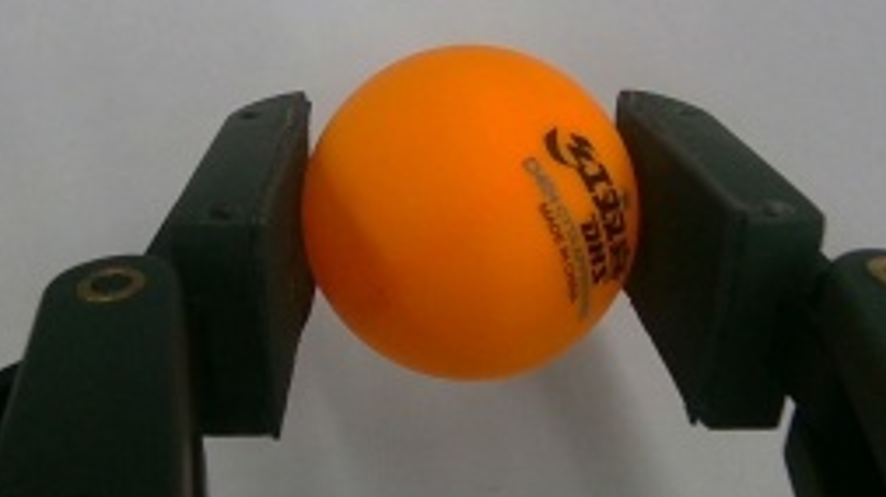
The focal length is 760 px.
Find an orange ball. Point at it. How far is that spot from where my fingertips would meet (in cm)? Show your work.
Where the fingertips would meet: at (468, 215), depth: about 11.2 cm
Orange ball: at (467, 197), depth: about 8.5 cm
Ahead = object depth - fingertip depth = 8.5 - 11.2 = -2.7 cm
Right of the fingertips: about -0.2 cm
Down from the fingertips: about -0.4 cm
Straight-line distance = sqrt(ahead^2 + right^2 + down^2) = sqrt((-2.7)^2 + (-0.2)^2 + (-0.4)^2) = 2.7 cm
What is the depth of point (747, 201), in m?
0.077
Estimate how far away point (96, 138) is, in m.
0.152
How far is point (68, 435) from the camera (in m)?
0.055
